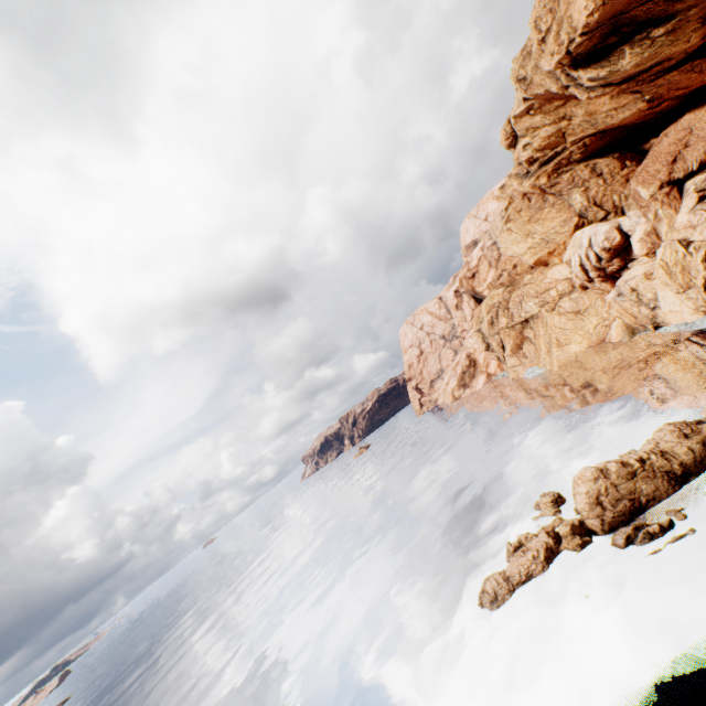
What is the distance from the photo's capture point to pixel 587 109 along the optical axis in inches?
1531

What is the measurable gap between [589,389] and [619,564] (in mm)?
24782

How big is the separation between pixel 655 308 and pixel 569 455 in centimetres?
2219

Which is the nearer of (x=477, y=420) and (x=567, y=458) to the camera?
(x=567, y=458)

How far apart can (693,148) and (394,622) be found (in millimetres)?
49403

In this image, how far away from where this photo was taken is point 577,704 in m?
13.1

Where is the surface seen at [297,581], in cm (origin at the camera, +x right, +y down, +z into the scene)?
(-768, 3157, 4869)

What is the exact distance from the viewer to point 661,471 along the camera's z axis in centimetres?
1880

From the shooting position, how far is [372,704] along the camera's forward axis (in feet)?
65.7

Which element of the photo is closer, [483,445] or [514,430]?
[514,430]

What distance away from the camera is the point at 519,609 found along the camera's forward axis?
61.5 feet

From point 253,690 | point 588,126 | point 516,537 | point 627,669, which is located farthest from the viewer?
point 588,126

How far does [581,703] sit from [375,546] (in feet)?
96.2

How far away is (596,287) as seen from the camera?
168ft

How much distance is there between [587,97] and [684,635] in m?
41.1

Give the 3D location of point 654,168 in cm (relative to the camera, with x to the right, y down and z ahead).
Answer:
(3085, -1889, 3609)

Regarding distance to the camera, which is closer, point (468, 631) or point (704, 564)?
point (704, 564)

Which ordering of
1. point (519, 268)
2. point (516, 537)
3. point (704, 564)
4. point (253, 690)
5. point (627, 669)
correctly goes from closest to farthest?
point (627, 669), point (704, 564), point (516, 537), point (253, 690), point (519, 268)

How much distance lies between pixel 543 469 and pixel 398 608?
1602 cm

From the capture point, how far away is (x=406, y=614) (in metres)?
25.1

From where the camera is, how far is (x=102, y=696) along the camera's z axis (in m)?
69.9

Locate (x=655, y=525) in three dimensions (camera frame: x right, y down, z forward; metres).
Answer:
(14.49, 8.26, 16.89)

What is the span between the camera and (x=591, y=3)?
78.6ft
